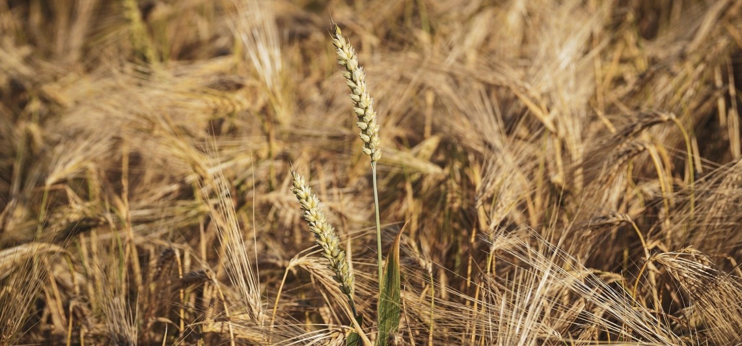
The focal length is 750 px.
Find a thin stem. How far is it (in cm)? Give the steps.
Position in the image: (377, 220)
Edge pixels: (372, 160), (380, 288)
Apparent size = sqrt((380 - 372)^2 + (288 - 160)^2) = 128 px
Physical size: about 8.5 cm
Distance from the camera = focal length * physical size / apparent size = 750 * 8.5 / 128 = 49.8 cm
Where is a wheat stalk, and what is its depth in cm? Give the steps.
Position in the image: (364, 116)
Edge pixels: (339, 26), (379, 282)
Apparent size = sqrt((379 - 339)^2 + (282 - 26)^2) = 259 px
Physical size: about 16.5 cm
Distance from the camera = focal length * physical size / apparent size = 750 * 16.5 / 259 = 47.8 cm
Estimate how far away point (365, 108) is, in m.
0.483
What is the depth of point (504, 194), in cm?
67.3
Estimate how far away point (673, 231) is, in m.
0.660
